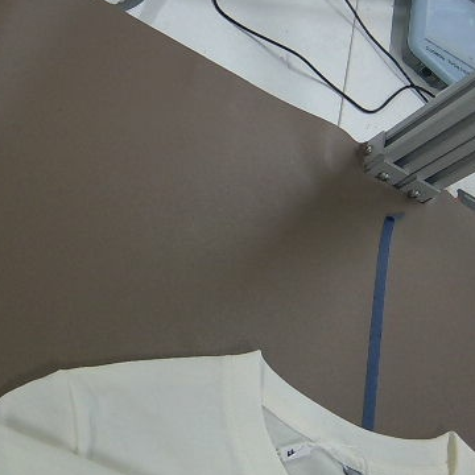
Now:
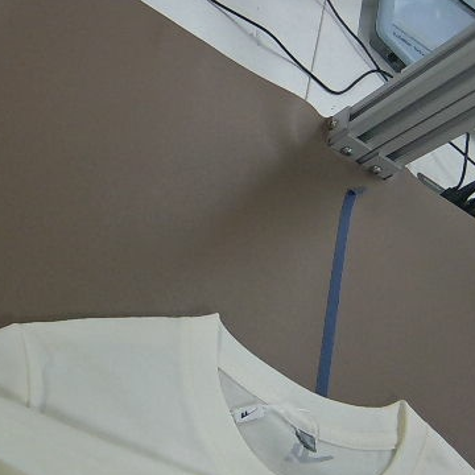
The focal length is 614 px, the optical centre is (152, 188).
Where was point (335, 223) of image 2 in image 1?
[375, 251]
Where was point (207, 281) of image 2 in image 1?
[248, 318]
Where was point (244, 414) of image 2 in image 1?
[290, 453]
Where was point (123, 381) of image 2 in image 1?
[168, 424]
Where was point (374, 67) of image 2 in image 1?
[407, 83]
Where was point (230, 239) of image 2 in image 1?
[268, 273]
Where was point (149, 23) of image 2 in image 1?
[180, 60]
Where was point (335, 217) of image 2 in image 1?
[375, 244]
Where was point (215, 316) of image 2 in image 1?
[257, 353]
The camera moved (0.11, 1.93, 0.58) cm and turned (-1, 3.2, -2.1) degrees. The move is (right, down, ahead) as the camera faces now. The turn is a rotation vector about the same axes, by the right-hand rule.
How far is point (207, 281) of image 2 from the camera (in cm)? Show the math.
Same point in image 1: (248, 318)
Lens distortion: small
With the camera's turn undone = (248, 318) rotated by (1, -3.2, 2.1) degrees = (208, 309)
Shift in y = 309 − 281 = 28 px
Pixels from centre = 309 − 188 = 121 px
Depth = (focal length × move down − pixels from centre × move ahead) ÷ shift = (614 × 1.93 − 121 × 0.58) ÷ 28 = (1185.02 − 70.18) ÷ 28 = 1114.84 ÷ 28 = 39.8 cm
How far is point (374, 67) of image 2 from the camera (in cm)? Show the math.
Same point in image 1: (407, 83)
Lens distortion: small
With the camera's turn undone = (407, 83) rotated by (1, -3.2, 2.1) degrees = (372, 83)
Shift in y = 83 − 67 = 16 px
Pixels from centre = 83 − 188 = -105 px
Depth = (focal length × move down − pixels from centre × move ahead) ÷ shift = (614 × 1.93 − (-105) × 0.58) ÷ 16 = (1185.02 − (-60.9)) ÷ 16 = 1245.92 ÷ 16 = 77.9 cm
